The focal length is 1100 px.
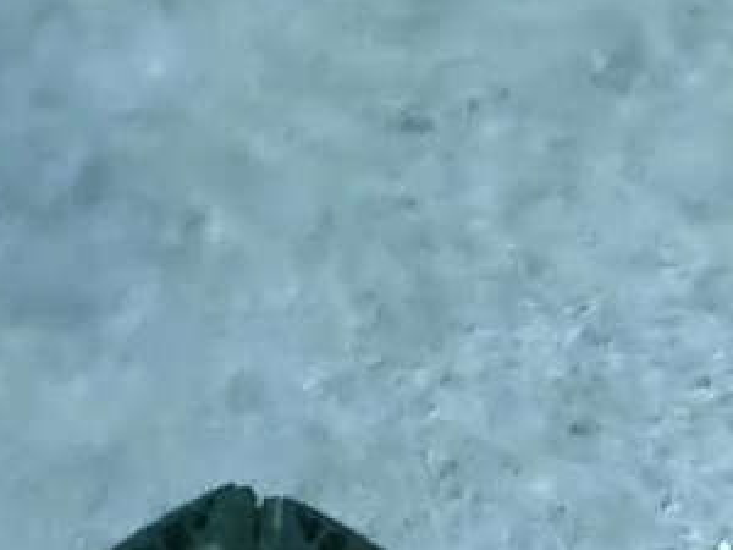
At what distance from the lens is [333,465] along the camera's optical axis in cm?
17.5

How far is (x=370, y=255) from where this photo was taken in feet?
0.547

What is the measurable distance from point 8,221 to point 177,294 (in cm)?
2.7

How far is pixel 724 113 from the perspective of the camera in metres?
0.164

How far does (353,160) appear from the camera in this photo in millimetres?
163

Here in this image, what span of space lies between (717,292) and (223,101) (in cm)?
8.0

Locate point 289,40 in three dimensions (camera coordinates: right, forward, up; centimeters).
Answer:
(-1.1, 16.0, 3.4)

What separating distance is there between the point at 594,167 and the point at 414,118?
2.8cm

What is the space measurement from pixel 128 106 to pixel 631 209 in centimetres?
7.6

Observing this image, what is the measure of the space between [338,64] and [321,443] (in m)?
0.059

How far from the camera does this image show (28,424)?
0.565ft

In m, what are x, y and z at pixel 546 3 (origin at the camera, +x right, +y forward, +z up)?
(0.025, 0.160, 0.038)

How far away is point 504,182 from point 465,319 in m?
0.022

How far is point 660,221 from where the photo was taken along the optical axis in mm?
168

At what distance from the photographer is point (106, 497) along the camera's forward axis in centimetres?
17.5

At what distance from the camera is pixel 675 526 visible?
7.05 inches

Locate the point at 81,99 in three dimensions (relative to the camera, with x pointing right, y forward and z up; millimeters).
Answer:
(-42, 161, 26)

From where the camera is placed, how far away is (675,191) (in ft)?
0.547
